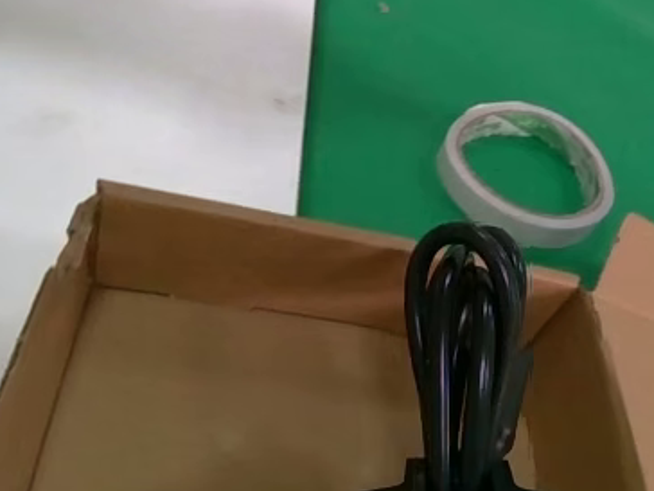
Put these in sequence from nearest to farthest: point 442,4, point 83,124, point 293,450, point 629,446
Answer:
point 629,446, point 293,450, point 83,124, point 442,4

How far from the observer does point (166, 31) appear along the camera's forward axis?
14.66 inches

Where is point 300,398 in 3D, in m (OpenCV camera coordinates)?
(-0.009, 0.055, 0.261)

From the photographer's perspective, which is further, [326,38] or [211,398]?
[326,38]

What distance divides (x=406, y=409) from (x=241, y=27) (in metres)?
0.230

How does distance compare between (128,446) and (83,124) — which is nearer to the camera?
(128,446)

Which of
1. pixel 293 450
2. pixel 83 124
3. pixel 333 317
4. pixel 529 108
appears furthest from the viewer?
pixel 529 108

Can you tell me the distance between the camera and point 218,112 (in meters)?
0.345

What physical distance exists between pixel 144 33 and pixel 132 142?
7.8cm

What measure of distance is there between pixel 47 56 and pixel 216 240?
0.160m

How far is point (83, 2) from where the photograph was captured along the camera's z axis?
37.2cm

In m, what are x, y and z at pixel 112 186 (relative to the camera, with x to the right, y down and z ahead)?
(-0.067, -0.019, 0.231)

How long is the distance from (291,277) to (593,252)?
0.556ft

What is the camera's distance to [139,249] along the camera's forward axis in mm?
249

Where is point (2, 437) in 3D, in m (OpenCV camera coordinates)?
(-0.080, 0.048, 0.189)

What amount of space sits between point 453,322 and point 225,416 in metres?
0.124

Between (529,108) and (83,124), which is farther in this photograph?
(529,108)

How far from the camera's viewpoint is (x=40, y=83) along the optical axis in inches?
13.07

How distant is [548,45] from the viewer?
447 millimetres

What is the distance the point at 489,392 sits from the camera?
144mm

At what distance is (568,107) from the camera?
413 millimetres

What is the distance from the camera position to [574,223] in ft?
1.082

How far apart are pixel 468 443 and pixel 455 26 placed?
1.149 ft
